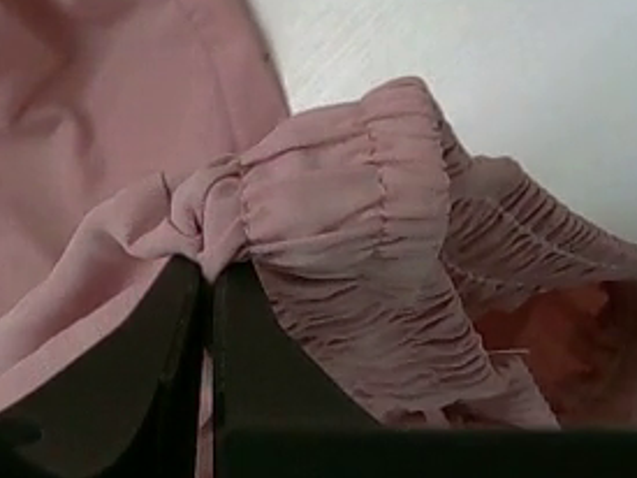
<question>Can you tell if the point at [554, 240] is closer to the camera than the point at [40, 5]? Answer yes or no.</question>
<answer>Yes</answer>
<question>Say whether the point at [522, 151] is located less than 0.26m from the camera that shot this. Answer yes or no.</question>
<answer>No</answer>
<question>I'd like the distance from the camera to the point at [135, 404].</question>
<answer>Around 0.085m</answer>
<question>I want to know how far the point at [575, 444] is from the camera.</question>
<answer>Around 0.035m</answer>
<question>Report the depth value at the point at [272, 33].</question>
<answer>Around 0.472m</answer>
<question>depth from camera for the point at [288, 237]</question>
<answer>Around 0.137m</answer>
<question>What's the distance between the point at [40, 5] and the point at [554, 240]?</question>
<answer>Around 0.348m</answer>
